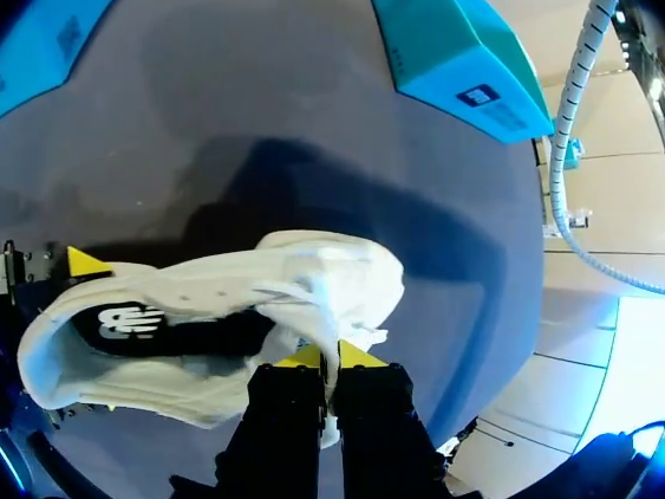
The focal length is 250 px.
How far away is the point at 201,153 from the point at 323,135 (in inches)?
4.63

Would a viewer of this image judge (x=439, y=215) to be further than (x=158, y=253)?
Yes

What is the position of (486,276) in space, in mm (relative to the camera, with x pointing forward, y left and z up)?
(382, -273, -47)

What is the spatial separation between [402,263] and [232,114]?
23.7cm

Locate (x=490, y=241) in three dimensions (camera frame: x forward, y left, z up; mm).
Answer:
(387, -288, 14)

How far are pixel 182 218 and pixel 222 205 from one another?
0.04 metres

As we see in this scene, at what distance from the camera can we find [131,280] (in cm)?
10.0

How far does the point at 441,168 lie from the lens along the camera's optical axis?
31.4 centimetres

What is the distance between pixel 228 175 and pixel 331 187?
97mm

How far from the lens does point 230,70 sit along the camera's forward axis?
0.18 m

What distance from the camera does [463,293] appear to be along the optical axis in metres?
0.34

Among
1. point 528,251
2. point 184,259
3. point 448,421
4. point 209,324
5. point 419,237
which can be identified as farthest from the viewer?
point 528,251

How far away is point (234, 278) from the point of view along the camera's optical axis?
0.375 feet

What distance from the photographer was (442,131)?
319mm

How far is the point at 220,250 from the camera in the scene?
0.19 meters

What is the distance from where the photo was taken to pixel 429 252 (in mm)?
302

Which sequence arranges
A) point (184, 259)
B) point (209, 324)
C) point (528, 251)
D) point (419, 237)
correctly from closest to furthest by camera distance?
point (209, 324) < point (184, 259) < point (419, 237) < point (528, 251)

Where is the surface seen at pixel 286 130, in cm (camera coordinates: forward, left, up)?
(21.1, 4.3, 11.1)

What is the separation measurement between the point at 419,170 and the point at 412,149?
2.9 cm

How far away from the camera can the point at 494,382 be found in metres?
0.45

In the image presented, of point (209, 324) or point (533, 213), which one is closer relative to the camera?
point (209, 324)

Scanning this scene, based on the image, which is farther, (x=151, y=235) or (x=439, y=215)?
(x=439, y=215)

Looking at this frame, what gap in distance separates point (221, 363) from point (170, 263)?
88 mm
